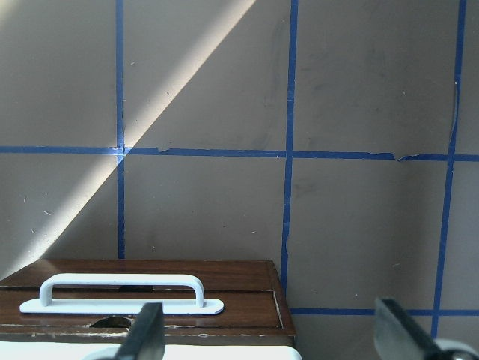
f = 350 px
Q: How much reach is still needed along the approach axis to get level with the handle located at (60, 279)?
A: Approximately 18.0cm.
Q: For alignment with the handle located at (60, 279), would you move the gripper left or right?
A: Left.
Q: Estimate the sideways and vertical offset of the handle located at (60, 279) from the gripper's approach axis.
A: Left by 19.4cm / down by 5.9cm.
